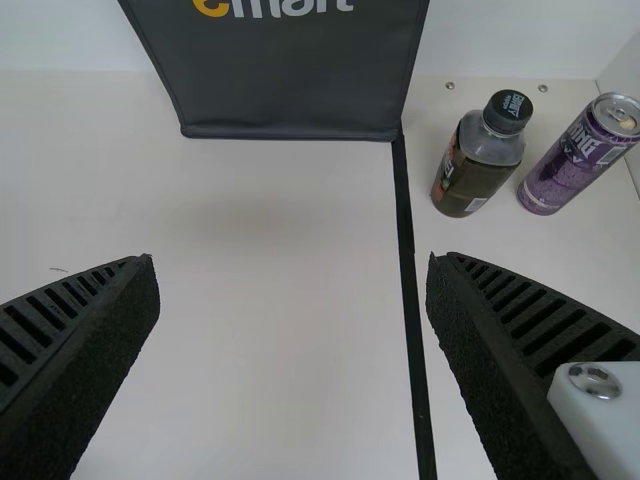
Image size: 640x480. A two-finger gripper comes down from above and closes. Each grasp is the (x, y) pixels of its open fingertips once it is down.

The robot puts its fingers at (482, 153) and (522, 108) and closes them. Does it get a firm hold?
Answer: Yes

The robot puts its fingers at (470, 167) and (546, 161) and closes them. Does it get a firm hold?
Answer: No

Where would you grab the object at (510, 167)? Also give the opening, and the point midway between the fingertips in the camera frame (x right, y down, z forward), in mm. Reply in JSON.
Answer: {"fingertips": [[453, 126], [541, 145]], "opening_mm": 86, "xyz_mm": [171, -101, 379]}

